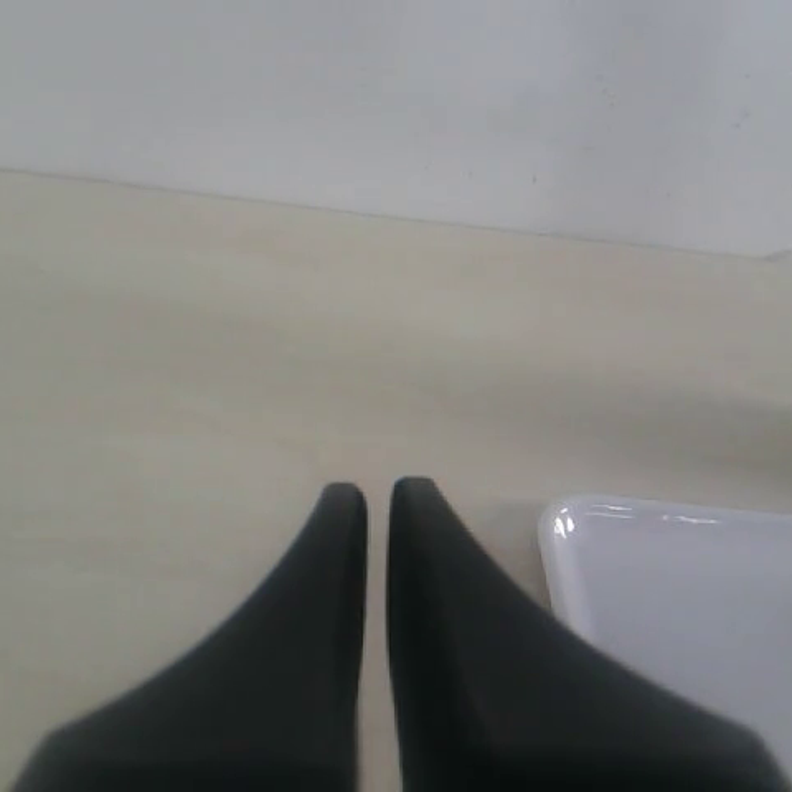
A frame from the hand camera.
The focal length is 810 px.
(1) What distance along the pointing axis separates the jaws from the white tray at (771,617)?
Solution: Close to 19.4 cm.
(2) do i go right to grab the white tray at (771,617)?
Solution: yes
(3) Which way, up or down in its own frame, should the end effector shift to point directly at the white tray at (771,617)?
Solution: Shift down.
